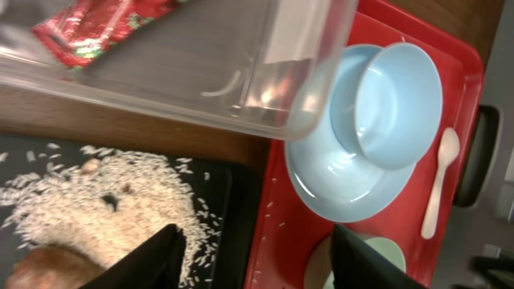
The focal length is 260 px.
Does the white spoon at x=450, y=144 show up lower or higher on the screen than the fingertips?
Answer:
higher
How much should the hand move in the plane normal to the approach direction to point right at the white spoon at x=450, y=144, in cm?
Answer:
26.4 centimeters right, 8.2 centimeters down
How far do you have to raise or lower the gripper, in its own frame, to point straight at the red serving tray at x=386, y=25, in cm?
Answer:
6.6 centimeters up
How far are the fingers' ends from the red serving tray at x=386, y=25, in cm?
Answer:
28.6 centimeters
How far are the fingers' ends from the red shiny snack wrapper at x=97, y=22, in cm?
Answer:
17.1 centimeters
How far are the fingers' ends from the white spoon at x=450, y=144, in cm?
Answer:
37.0 centimeters
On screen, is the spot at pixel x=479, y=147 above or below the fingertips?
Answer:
above
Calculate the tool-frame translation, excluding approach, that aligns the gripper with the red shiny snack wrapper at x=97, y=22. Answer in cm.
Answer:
10.5 centimeters left, 7.0 centimeters up
